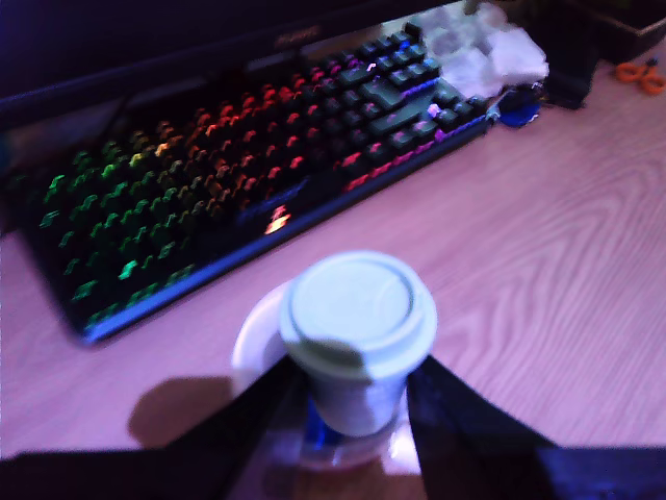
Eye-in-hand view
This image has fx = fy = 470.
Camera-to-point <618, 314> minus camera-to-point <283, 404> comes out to 0.225 m.
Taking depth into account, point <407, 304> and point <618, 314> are 0.282 m apart.
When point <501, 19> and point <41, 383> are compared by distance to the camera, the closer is point <41, 383>.
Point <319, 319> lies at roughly 0.099 m from the camera.
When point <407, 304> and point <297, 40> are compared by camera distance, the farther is point <297, 40>.
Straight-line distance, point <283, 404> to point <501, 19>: 0.497 m.
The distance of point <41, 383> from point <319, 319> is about 0.238 m.
